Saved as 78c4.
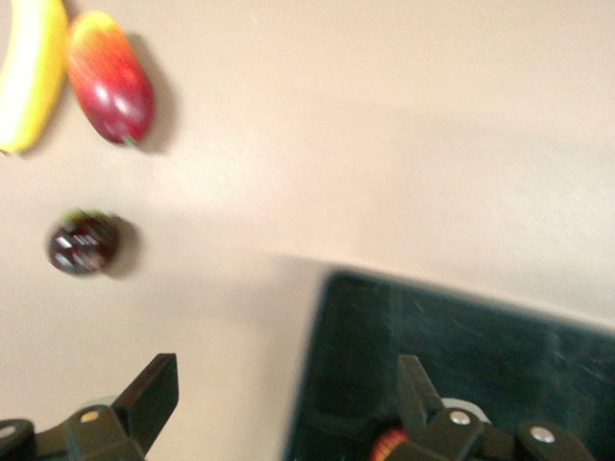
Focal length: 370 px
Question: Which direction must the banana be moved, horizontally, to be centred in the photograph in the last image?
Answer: Right.

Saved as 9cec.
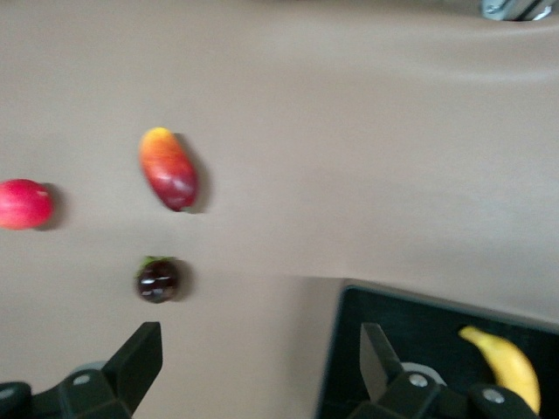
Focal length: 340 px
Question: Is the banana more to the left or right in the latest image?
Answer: Right.

